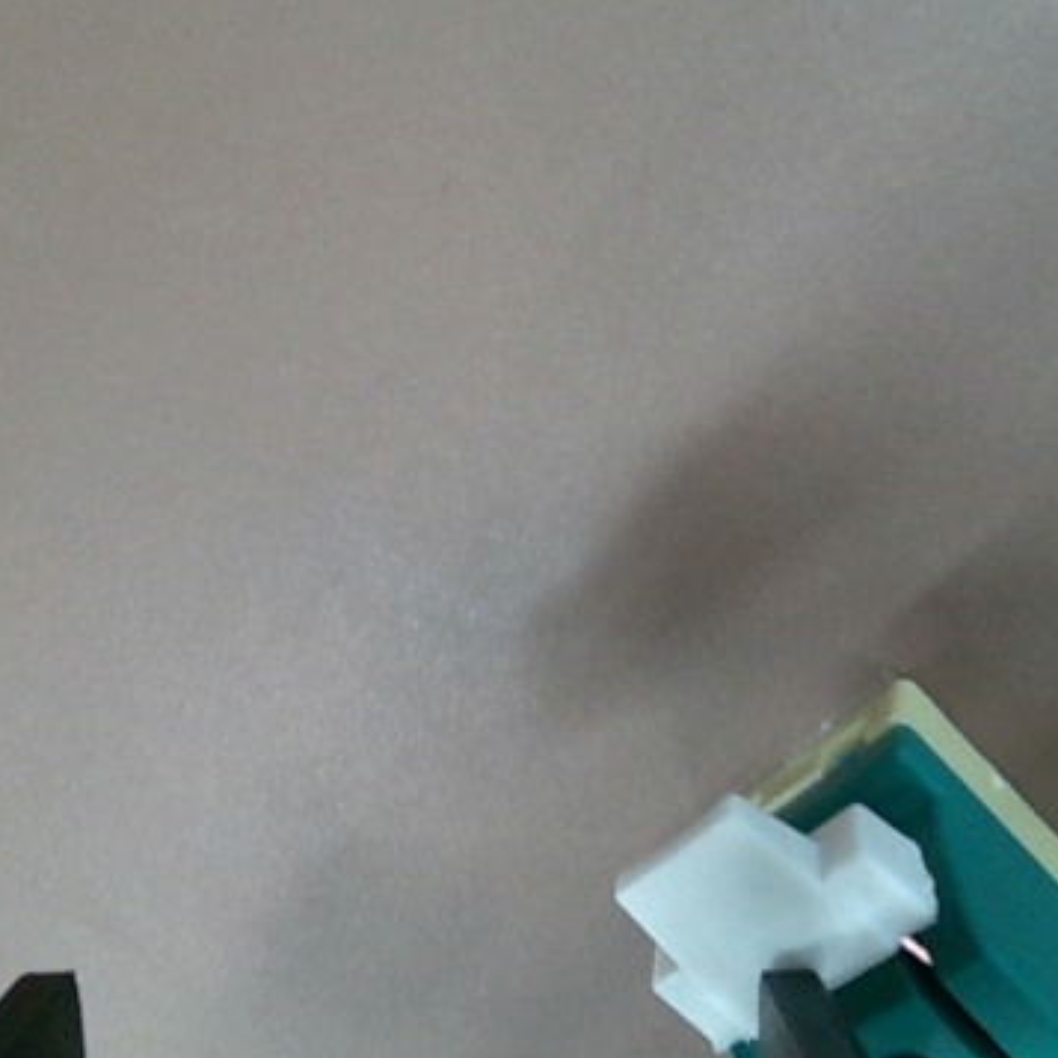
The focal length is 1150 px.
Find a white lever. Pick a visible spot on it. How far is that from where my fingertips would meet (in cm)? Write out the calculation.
Where the fingertips would meet: pixel (420, 988), depth ≈ 16.4 cm
White lever: pixel (772, 905), depth ≈ 14.5 cm
Ahead = object depth - fingertip depth = 14.5 - 16.4 = -1.9 cm
Right of the fingertips ≈ 4.6 cm
Down from the fingertips ≈ -1.7 cm
Total distance = √(ahead² + right² + down²) = √((-1.9)² + 4.6² + (-1.7)²) = 5.3 cm
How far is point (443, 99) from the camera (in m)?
0.179
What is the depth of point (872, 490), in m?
0.172
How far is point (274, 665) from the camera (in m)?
0.222
